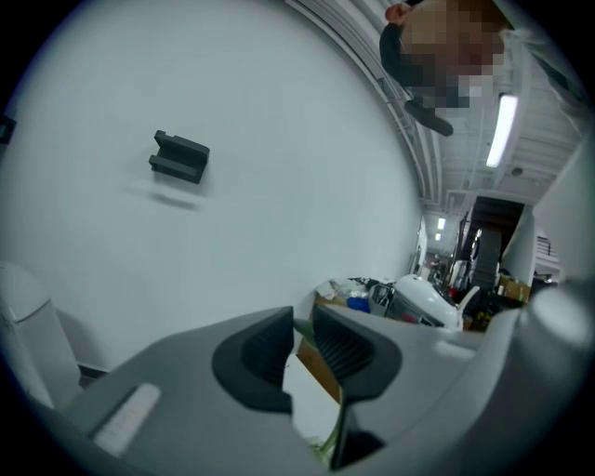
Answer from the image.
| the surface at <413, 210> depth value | 87 inches |
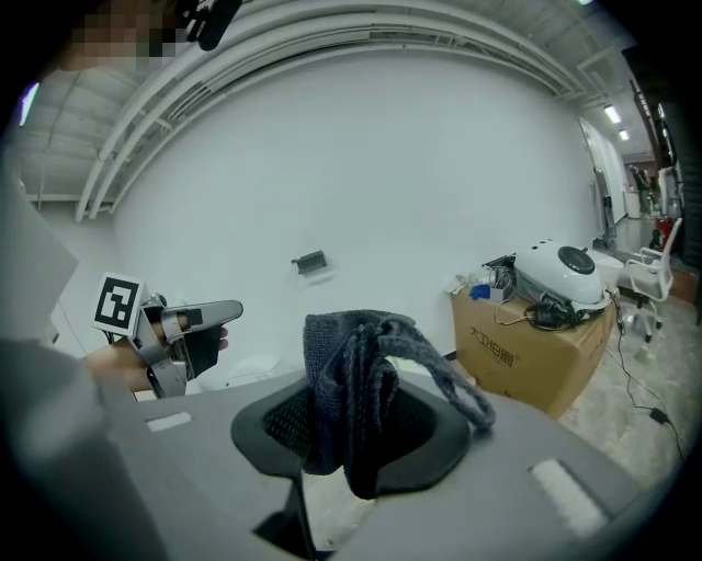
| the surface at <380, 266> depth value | 39 inches |
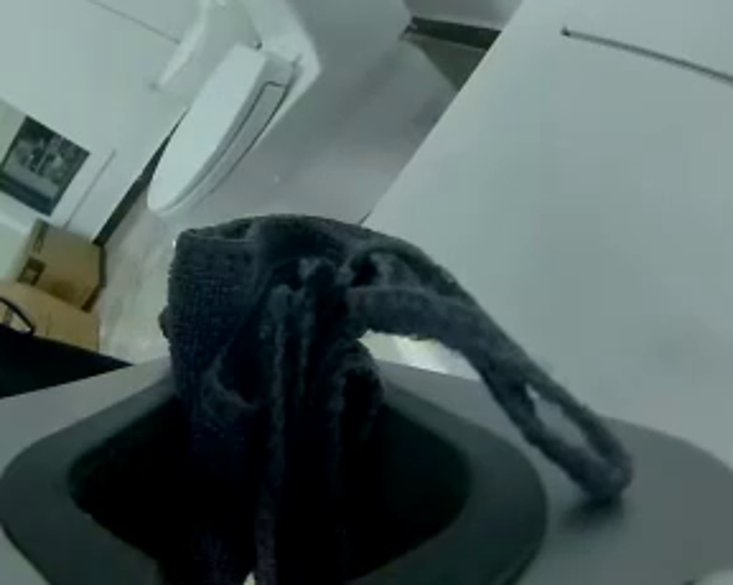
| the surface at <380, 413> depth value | 4 inches |
